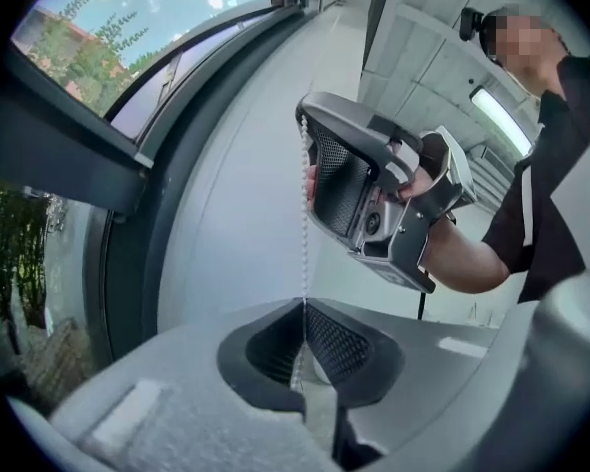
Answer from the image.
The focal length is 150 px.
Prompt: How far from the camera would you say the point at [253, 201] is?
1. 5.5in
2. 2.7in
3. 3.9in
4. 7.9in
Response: 4

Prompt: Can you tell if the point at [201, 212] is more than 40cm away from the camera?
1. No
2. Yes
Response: 1

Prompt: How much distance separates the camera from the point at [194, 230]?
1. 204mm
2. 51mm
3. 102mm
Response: 1

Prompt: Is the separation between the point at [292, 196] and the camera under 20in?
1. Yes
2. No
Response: 1

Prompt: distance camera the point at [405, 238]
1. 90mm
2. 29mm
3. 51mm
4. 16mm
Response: 1

